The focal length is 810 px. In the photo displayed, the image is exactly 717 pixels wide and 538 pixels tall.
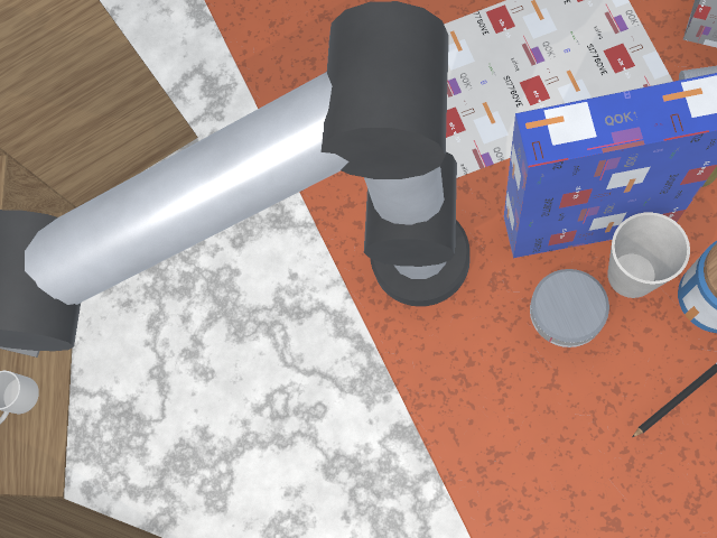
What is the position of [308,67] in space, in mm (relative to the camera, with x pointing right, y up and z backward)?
(-66, 267, -1078)

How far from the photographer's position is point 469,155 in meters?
1.012

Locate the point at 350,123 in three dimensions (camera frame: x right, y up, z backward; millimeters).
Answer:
(-6, 98, -546)

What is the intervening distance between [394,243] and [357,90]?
244 mm

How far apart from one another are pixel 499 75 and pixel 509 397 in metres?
0.410

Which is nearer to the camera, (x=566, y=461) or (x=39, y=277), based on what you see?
(x=39, y=277)

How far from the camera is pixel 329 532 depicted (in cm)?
160.5

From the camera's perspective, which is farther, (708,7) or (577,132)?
(708,7)

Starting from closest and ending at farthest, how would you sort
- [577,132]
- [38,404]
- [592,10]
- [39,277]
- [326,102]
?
[326,102] < [39,277] < [577,132] < [592,10] < [38,404]

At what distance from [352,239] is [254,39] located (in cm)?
32.1

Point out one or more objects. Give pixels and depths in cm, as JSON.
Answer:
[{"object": "cup", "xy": [646, 253], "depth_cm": 93.2}, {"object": "can", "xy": [569, 307], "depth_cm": 90.6}, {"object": "box", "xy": [608, 163], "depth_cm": 73.2}]

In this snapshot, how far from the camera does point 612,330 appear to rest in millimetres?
928

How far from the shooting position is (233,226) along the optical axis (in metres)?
1.821

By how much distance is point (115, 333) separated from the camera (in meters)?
1.785

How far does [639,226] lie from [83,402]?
4.236 ft

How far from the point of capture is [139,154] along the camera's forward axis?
1.824m

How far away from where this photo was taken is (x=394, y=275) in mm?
944

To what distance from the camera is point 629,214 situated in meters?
0.879
